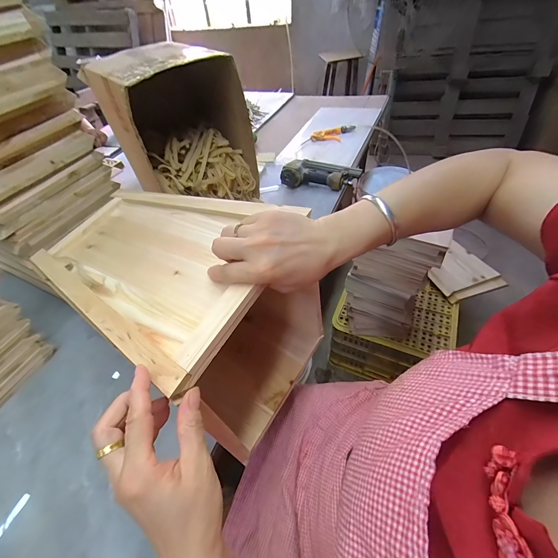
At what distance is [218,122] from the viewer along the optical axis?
2.628 feet

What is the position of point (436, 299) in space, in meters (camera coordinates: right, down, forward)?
(0.578, 0.077, 1.029)

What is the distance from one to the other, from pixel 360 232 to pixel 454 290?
2.939 ft

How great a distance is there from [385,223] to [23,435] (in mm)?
679

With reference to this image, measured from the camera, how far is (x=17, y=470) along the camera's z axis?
1.493ft

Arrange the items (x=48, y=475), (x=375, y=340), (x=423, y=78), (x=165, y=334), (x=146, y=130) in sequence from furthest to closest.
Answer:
(x=423, y=78)
(x=375, y=340)
(x=146, y=130)
(x=48, y=475)
(x=165, y=334)

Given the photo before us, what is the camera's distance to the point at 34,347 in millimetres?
556

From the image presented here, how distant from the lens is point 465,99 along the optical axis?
2.07 m

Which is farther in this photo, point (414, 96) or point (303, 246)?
point (414, 96)

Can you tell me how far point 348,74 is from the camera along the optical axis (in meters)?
2.27

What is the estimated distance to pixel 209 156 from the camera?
75.1cm

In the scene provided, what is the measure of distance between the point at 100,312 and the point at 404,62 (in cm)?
212.4

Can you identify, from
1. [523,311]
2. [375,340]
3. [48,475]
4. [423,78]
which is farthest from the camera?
[423,78]

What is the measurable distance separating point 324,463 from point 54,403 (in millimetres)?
497

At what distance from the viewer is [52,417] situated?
1.655 feet

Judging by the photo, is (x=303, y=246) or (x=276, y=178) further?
(x=276, y=178)

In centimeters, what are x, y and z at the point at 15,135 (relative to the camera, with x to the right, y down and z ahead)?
(-43.7, -23.7, 46.6)

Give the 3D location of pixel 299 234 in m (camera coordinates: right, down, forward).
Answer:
(0.022, -0.047, 0.300)

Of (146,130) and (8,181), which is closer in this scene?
(8,181)

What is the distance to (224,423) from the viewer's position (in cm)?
44.4

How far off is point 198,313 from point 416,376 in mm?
229

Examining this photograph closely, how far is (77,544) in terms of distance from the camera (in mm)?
388

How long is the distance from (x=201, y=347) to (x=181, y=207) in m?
0.28
